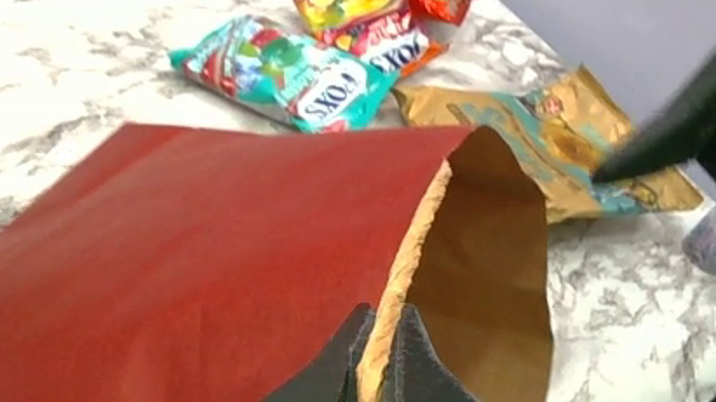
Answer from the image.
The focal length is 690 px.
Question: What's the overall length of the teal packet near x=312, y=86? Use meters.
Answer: 0.162 m

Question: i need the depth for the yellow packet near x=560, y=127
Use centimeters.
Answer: 73.6 cm

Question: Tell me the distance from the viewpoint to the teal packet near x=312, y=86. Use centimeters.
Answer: 60.5 cm

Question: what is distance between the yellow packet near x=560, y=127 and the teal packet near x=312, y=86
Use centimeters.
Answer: 28.0 cm

